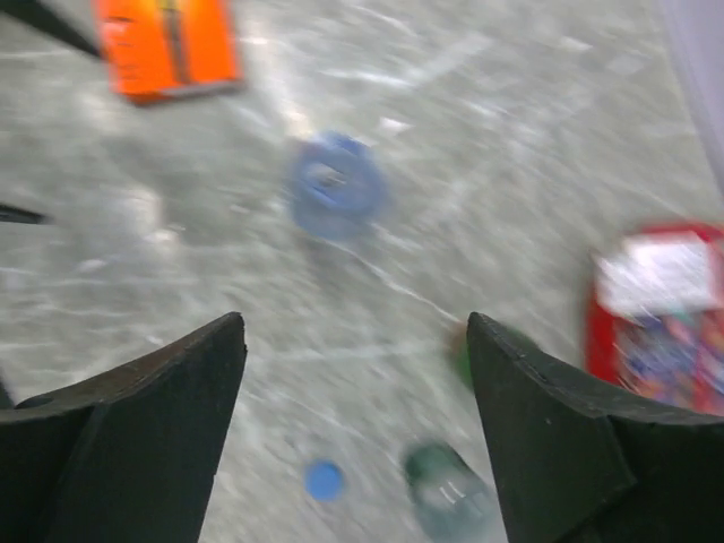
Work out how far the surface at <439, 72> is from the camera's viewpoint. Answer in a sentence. It's 41.6 centimetres away.
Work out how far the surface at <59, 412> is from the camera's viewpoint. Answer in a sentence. It's 6.7 centimetres away.
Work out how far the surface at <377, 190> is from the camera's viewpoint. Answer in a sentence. It's 41.8 centimetres away.
